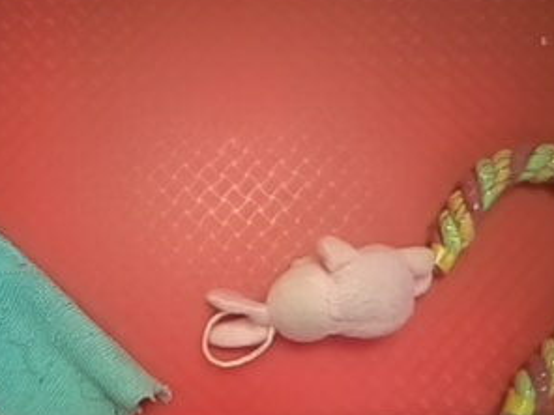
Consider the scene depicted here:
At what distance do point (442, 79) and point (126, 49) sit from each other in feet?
0.53

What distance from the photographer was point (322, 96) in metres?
0.32

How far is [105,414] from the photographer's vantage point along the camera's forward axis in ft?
0.88

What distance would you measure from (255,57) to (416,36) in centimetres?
8.3

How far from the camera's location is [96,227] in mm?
295

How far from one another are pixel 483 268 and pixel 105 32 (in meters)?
0.22

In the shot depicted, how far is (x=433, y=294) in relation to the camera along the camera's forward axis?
0.979 feet

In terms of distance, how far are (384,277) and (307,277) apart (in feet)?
0.11

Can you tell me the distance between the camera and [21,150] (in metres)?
0.30

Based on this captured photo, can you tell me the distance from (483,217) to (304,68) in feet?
0.38

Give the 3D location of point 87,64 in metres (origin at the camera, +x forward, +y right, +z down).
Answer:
(0.314, -0.095, -0.072)

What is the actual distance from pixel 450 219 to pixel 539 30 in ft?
0.39

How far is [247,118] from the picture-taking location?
31.3 centimetres

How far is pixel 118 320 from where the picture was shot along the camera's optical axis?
28.5cm

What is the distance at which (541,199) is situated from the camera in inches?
12.33

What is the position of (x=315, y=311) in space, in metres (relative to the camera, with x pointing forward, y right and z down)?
(0.277, 0.018, 0.046)

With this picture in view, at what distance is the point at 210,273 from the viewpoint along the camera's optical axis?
0.29 meters

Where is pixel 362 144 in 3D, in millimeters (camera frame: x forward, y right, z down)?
(314, 42, -31)
